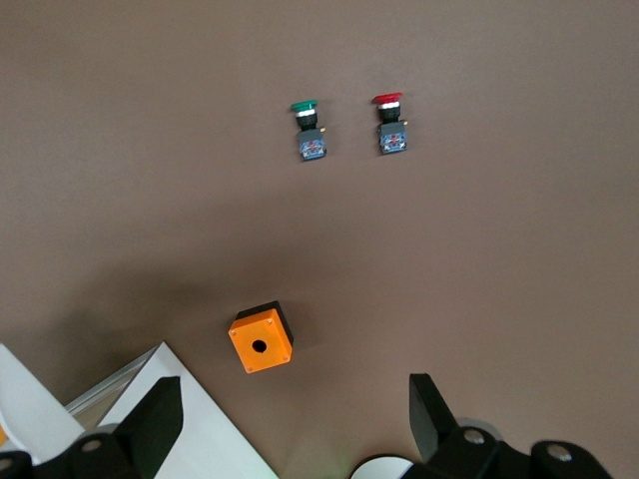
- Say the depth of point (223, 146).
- ~22.2 inches
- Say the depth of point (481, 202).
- ~22.6 inches
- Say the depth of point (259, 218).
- ~23.4 inches
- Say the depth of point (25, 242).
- ~24.4 inches
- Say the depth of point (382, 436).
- ~27.6 inches
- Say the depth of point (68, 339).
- ~26.3 inches
